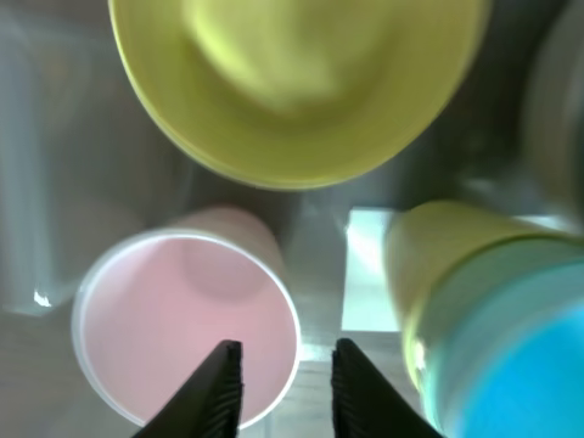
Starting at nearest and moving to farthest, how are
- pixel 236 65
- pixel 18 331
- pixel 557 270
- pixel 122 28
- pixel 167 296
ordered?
1. pixel 557 270
2. pixel 122 28
3. pixel 236 65
4. pixel 167 296
5. pixel 18 331

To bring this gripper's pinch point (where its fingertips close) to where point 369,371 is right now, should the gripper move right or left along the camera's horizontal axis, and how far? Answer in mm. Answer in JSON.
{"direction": "right", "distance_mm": 19}

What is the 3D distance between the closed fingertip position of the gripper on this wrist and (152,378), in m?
0.087

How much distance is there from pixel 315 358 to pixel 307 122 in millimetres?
142

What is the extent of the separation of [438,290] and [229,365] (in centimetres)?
7.3

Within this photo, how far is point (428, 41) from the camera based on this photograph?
0.482 feet

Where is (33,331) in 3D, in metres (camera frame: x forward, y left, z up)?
(0.236, 0.160, -0.070)

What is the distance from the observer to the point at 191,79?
0.164 meters

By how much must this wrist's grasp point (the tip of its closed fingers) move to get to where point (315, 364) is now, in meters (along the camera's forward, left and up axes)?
(0.147, -0.019, -0.055)

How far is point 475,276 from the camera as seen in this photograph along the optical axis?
0.117 m

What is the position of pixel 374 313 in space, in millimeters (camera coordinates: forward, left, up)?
(230, -47, -55)

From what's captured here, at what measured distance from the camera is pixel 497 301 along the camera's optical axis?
0.102 metres

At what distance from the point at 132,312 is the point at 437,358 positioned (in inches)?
4.84

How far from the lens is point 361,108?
0.172 meters

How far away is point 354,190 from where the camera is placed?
0.696 feet

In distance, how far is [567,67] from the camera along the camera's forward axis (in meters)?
0.149

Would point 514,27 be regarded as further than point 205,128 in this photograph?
Yes

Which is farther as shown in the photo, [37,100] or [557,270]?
[37,100]

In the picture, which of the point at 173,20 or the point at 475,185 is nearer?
the point at 173,20

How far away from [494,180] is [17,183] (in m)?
0.258

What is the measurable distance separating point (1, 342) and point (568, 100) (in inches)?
12.46

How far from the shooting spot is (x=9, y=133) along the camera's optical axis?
0.671 feet

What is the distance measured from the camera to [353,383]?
0.071 metres

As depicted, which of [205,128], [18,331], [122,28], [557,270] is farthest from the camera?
[18,331]

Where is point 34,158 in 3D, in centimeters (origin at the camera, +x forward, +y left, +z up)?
(20.8, 14.0, 3.3)

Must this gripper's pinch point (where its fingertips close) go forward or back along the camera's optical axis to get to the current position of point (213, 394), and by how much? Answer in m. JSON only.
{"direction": "back", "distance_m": 0.024}

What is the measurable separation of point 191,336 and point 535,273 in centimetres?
15.2
